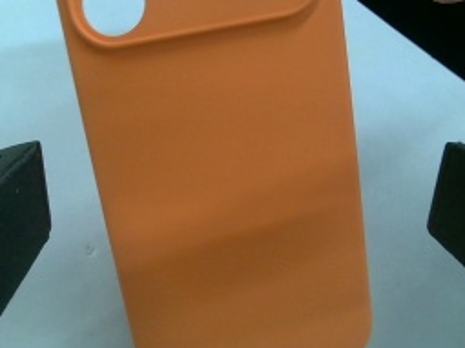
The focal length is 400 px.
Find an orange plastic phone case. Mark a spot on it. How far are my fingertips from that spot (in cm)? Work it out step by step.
Where the fingertips would meet: at (232, 158), depth ≈ 11.2 cm
Orange plastic phone case: at (214, 90), depth ≈ 10.6 cm
Ahead = object depth - fingertip depth = 10.6 - 11.2 = -0.6 cm
Right of the fingertips ≈ -0.5 cm
Down from the fingertips ≈ -1.8 cm
Straight-line distance = sqrt(ahead^2 + right^2 + down^2) = sqrt((-0.6)^2 + (-0.5)^2 + (-1.8)^2) = 2.0 cm
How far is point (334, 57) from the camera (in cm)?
10.5
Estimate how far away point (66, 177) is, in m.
0.198
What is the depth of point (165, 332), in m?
0.120
